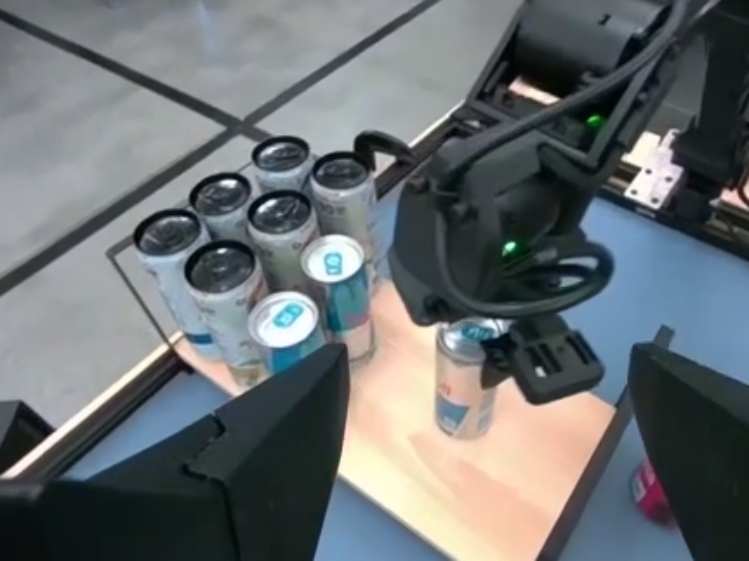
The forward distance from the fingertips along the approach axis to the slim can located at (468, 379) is 277 millimetres.
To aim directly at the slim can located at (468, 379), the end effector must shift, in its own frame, down.
